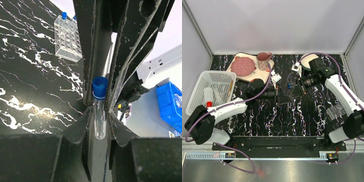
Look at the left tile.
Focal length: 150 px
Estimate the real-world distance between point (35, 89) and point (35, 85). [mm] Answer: 12
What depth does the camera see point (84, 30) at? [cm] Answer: 9.8
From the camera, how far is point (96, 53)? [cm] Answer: 10.6
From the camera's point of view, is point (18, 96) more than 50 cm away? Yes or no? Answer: no
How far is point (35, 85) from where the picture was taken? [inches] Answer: 14.3
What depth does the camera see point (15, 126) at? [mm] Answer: 301
